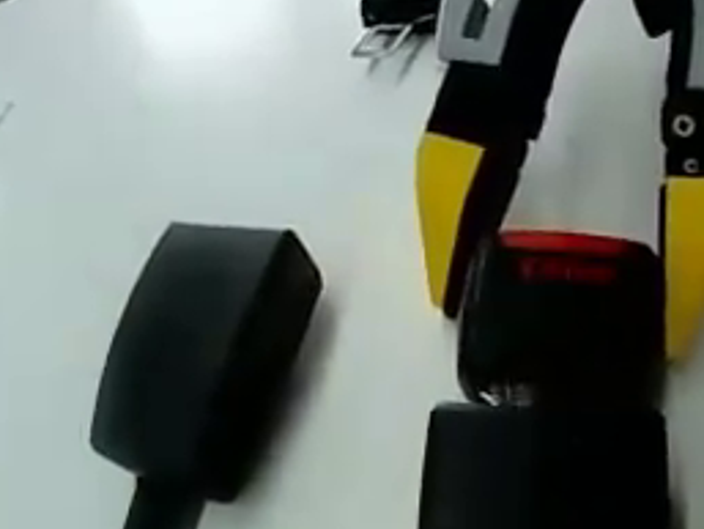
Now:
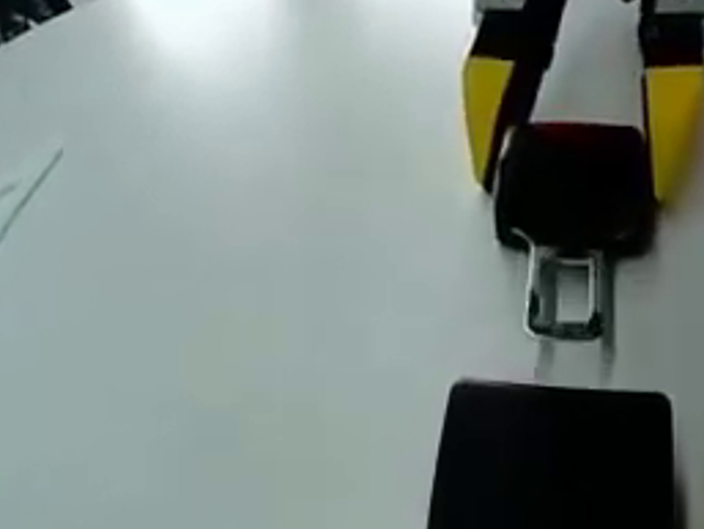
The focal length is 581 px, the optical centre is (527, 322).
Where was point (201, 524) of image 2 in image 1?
[42, 324]
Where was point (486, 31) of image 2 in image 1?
moved
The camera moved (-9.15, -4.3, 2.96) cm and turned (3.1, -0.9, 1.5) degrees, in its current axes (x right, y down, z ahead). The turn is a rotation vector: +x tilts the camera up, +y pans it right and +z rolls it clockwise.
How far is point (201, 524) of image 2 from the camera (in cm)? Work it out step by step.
Same point in image 1: (42, 324)
Lens distortion: too large to triangulate
Depth by eye ≈ 13.9 cm
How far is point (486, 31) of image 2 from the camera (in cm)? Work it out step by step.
Same point in image 1: it moved, so can't triangulate
Depth by eye ≈ 20.4 cm
